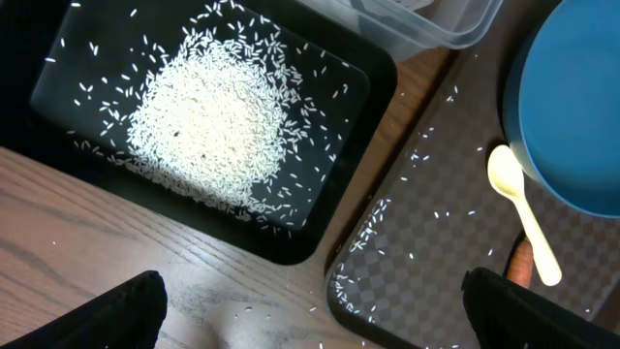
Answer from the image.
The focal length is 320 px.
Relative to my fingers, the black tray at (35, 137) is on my left.
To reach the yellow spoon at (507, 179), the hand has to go right.
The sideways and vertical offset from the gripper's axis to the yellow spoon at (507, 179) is 7.2 in to the right and 2.4 in down.
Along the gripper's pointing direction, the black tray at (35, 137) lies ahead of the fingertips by 6.5 in.
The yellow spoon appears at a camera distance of 11.5 in.
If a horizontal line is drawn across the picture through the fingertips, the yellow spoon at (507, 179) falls above it.
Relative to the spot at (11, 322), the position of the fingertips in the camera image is higher.
